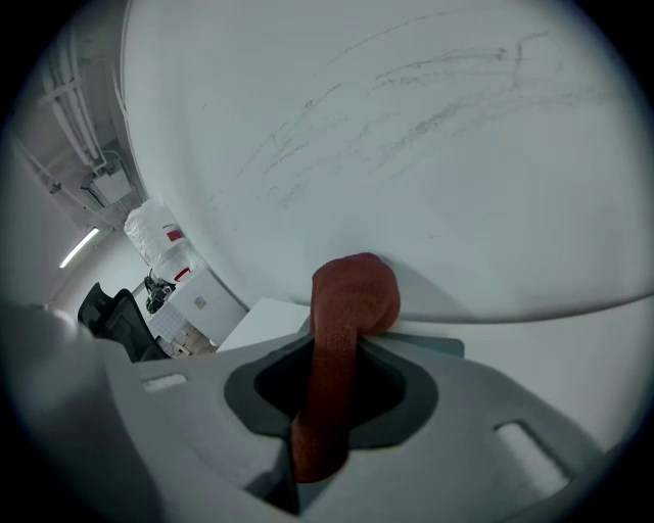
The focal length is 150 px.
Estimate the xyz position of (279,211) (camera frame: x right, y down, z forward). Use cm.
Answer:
(-5.2, -5.1, 15.8)

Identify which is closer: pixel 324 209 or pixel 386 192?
pixel 386 192

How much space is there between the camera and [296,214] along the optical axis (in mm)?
147

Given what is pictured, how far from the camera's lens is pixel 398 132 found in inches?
2.61

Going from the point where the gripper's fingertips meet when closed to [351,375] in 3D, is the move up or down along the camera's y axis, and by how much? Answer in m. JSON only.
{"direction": "down", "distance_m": 0.018}

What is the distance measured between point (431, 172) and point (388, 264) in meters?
0.076

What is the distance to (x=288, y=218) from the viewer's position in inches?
6.16

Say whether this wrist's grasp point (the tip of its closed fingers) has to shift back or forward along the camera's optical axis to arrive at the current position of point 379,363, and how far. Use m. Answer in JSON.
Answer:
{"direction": "back", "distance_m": 0.038}

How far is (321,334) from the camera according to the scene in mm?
94

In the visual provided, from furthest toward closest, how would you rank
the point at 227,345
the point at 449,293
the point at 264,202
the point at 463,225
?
the point at 227,345 > the point at 264,202 > the point at 449,293 > the point at 463,225

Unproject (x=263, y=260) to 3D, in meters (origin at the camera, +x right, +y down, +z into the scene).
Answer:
(-0.115, 0.003, 0.261)

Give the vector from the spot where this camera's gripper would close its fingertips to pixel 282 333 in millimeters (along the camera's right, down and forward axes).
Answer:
(-55, 48, 86)

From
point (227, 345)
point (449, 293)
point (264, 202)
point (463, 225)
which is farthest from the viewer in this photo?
point (227, 345)

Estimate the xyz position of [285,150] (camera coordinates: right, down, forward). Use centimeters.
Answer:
(-3.4, -8.8, 10.8)

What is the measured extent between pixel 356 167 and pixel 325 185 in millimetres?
29

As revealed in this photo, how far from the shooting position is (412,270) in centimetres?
11.6

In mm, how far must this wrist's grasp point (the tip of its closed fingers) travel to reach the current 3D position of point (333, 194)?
103

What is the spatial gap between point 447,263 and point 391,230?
4.8 cm

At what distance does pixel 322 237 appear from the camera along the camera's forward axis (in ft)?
0.485

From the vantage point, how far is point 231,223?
0.788ft

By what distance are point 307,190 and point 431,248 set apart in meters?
0.107

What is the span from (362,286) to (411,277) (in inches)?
1.87

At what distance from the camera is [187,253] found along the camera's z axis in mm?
725

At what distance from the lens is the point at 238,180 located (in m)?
0.160

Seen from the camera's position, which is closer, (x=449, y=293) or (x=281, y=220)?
(x=449, y=293)

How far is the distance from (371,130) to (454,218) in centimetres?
7.2

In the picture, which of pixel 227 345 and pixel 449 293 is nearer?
pixel 449 293
